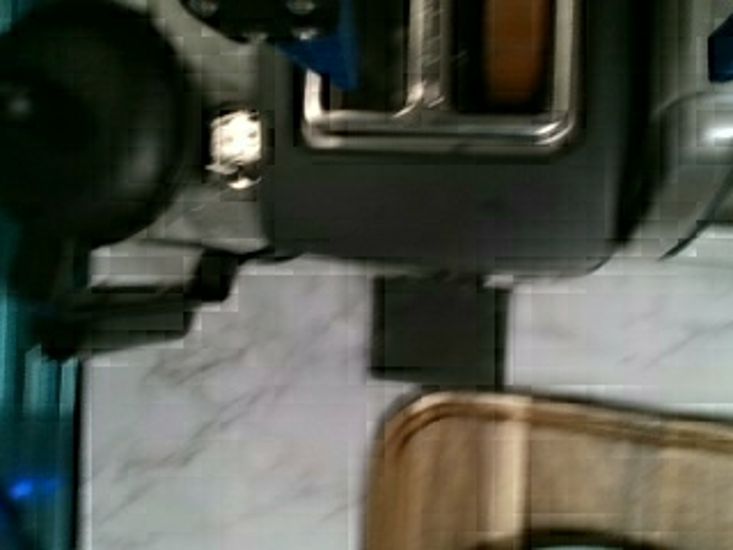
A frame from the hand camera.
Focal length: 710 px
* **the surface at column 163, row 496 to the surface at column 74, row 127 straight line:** 302 mm
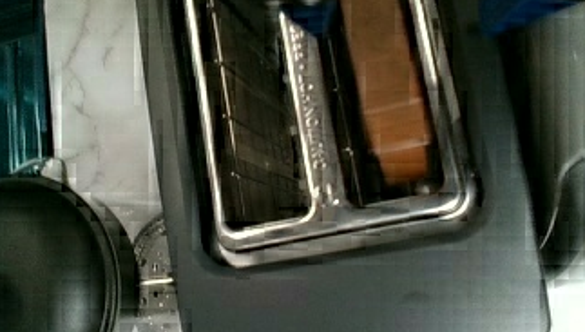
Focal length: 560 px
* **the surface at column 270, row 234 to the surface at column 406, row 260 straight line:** 53 mm
